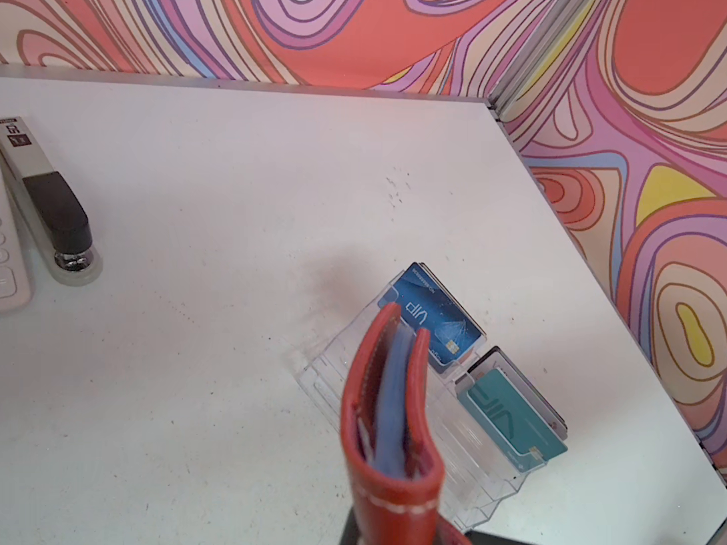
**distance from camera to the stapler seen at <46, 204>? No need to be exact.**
Around 36 centimeters.

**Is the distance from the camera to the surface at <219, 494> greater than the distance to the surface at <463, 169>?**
No.

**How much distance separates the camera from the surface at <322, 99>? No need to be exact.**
Around 65 centimeters.

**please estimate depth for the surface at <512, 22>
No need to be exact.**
Around 74 centimeters.

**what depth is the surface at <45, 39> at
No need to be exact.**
Around 49 centimeters.

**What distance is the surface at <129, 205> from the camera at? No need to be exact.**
Around 45 centimeters.

